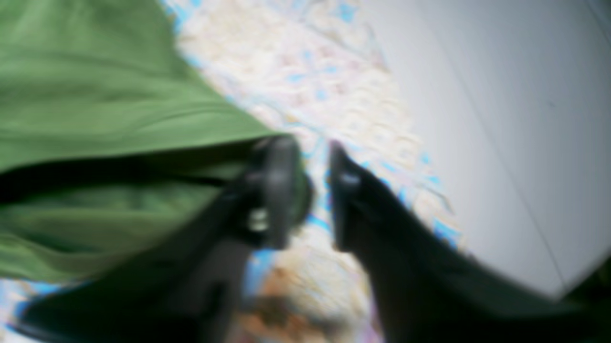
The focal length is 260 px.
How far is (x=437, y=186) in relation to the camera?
0.836ft

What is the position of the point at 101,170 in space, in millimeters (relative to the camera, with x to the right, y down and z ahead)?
(-146, -1, 187)

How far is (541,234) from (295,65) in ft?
0.998

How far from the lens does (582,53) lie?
35.1 centimetres

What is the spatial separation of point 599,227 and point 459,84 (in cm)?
21.9

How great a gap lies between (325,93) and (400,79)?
8.8cm

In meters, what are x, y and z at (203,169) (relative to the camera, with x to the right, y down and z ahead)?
(-0.076, -0.002, 0.194)

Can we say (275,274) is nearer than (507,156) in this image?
Yes

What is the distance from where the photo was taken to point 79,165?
18.5 cm

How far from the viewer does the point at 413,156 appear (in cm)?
25.8

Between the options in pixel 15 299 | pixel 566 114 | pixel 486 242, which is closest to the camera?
pixel 15 299

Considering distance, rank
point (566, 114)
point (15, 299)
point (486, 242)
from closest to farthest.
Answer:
point (15, 299) → point (486, 242) → point (566, 114)

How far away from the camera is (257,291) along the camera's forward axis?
20.2 centimetres

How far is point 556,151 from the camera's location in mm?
297

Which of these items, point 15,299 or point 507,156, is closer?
point 15,299

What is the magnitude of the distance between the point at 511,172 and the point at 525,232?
0.207ft

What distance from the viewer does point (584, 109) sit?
323 mm

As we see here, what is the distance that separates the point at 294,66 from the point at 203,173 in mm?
143

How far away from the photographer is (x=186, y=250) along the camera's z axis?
0.202 ft

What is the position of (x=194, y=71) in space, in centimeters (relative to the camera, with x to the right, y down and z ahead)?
(-10.2, -9.3, 24.0)

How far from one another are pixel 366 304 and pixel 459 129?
202 mm

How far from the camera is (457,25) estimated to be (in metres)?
0.322
